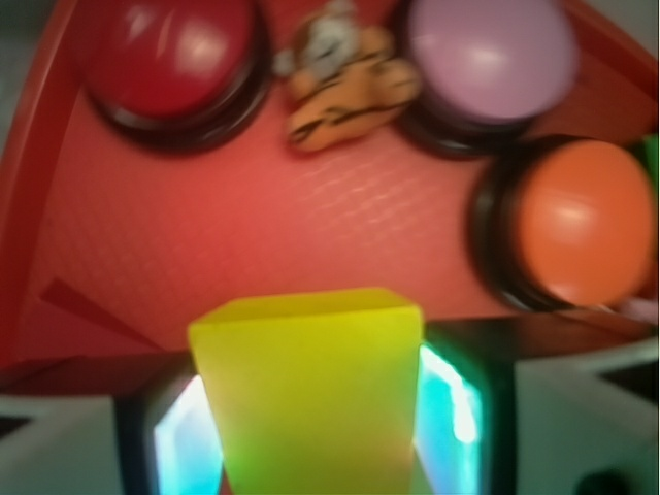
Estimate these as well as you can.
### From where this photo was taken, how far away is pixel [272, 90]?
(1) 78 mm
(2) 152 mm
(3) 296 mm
2

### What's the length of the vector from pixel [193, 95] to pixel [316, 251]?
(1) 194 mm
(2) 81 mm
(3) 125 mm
2

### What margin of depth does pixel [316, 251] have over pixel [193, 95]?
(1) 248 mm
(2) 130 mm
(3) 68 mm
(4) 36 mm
4

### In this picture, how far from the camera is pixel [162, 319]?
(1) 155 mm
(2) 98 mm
1

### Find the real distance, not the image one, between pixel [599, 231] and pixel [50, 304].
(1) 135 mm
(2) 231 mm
2

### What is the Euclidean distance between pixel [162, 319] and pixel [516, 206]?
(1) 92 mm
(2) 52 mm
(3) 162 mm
3

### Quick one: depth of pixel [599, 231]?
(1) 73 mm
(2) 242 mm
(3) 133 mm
3

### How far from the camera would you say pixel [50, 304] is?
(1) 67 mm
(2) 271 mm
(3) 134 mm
3

